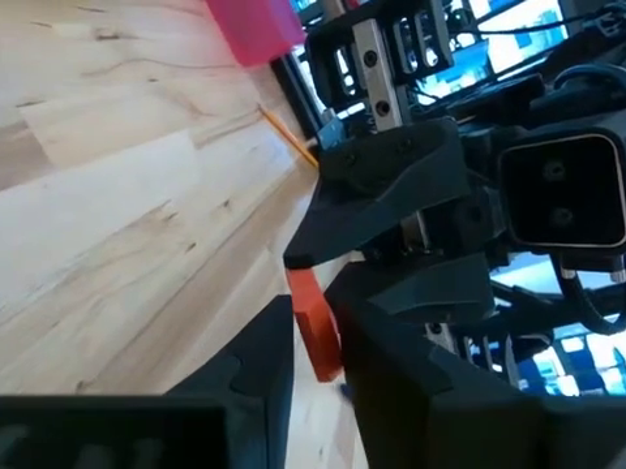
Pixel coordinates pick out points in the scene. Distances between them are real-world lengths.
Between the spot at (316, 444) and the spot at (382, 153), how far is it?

roughly 29 cm

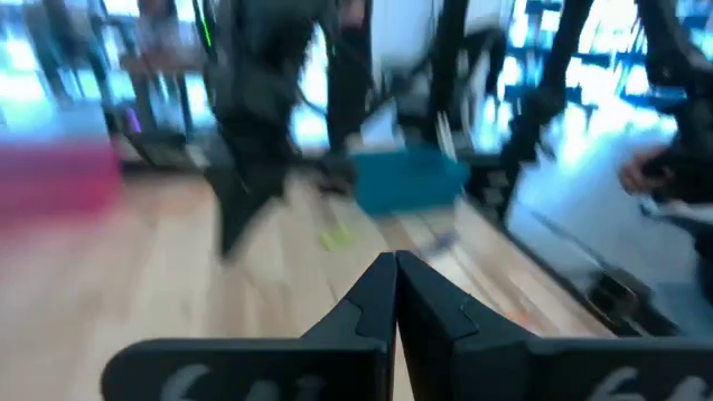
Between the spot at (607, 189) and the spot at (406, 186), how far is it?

roughly 274 cm

